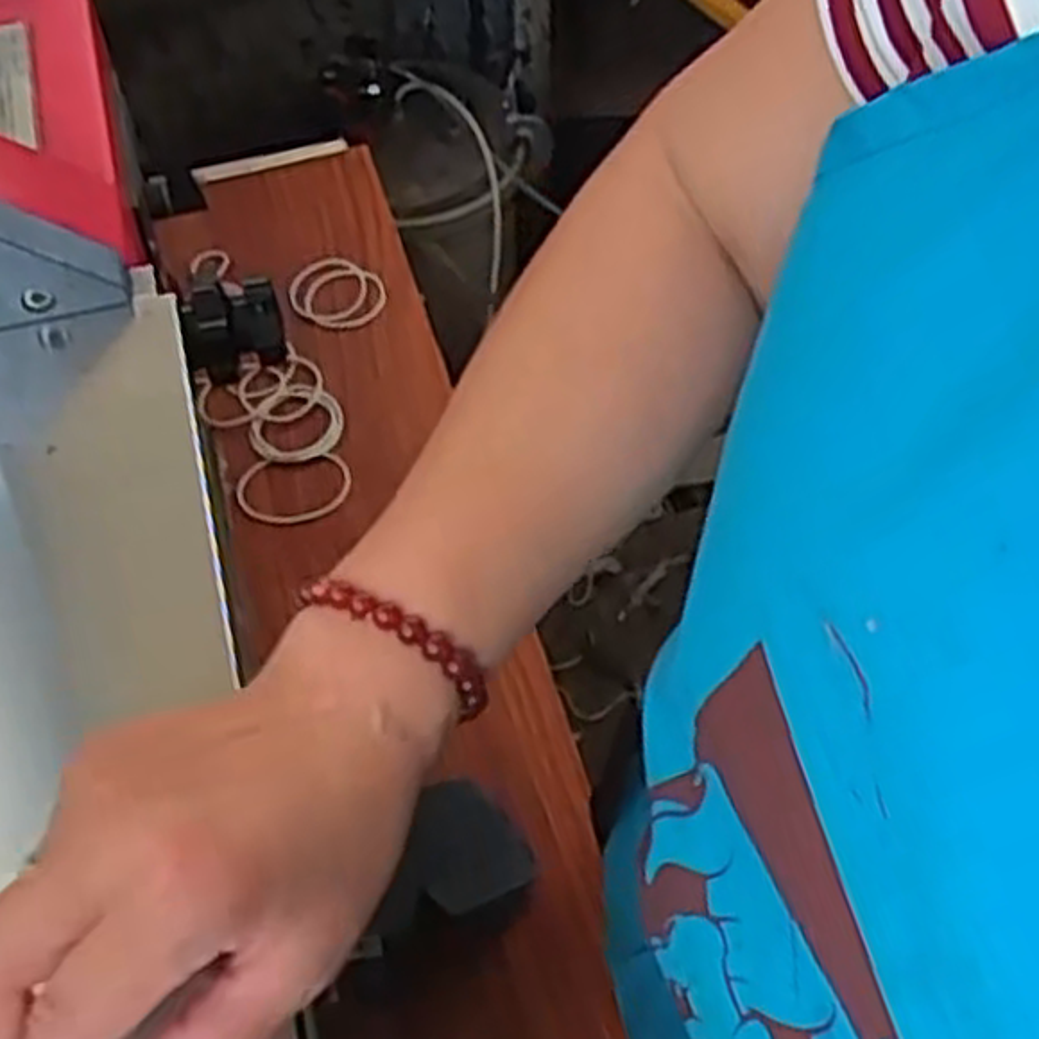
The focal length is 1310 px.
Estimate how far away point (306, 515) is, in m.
0.697
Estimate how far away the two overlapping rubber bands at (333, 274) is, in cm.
77.5
